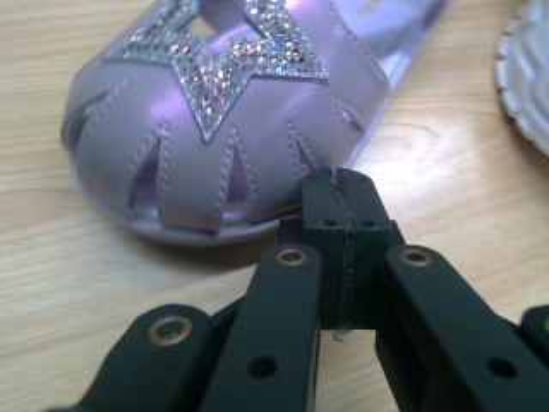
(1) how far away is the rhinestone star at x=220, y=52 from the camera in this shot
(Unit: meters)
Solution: Roughly 0.095 meters
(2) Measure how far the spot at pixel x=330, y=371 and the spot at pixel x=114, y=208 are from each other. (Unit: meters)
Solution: Roughly 0.075 meters
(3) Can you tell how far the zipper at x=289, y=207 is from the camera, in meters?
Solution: Not in this picture
